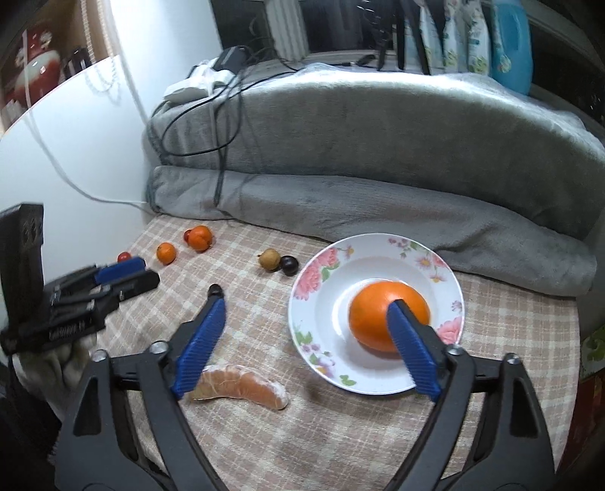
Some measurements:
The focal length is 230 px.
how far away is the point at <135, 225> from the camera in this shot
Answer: About 44.0 cm.
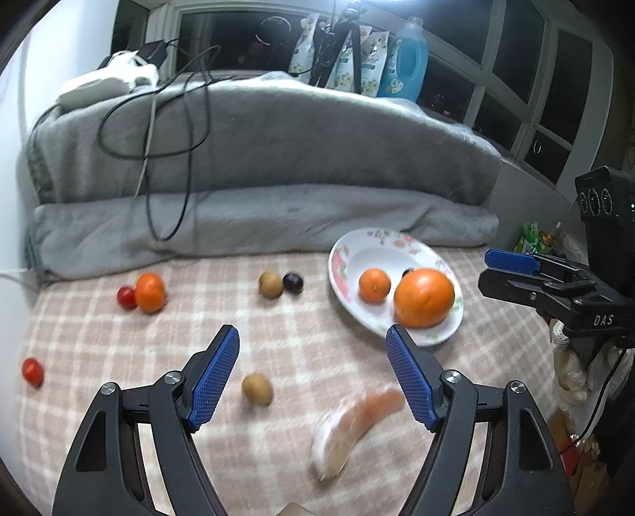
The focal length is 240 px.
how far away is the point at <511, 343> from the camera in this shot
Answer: About 26.2 cm.
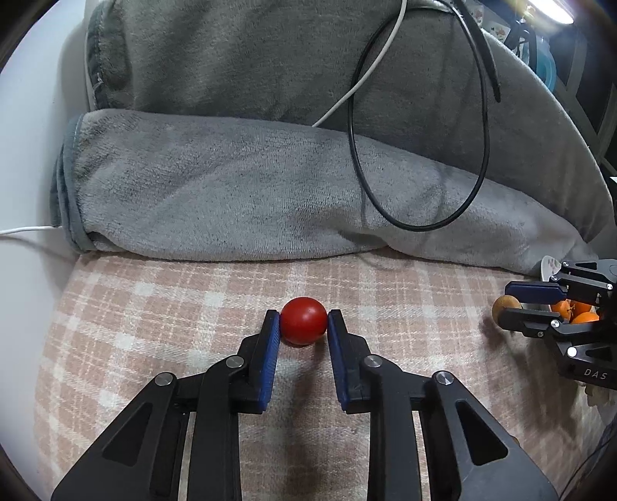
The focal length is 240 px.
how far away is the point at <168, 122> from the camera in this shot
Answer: About 12.6 cm.
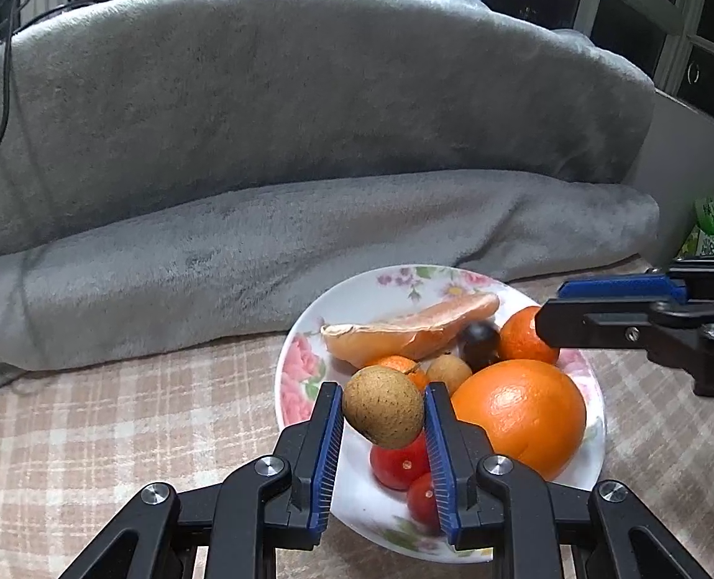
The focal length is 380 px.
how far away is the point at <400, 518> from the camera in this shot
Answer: About 14.0 cm.
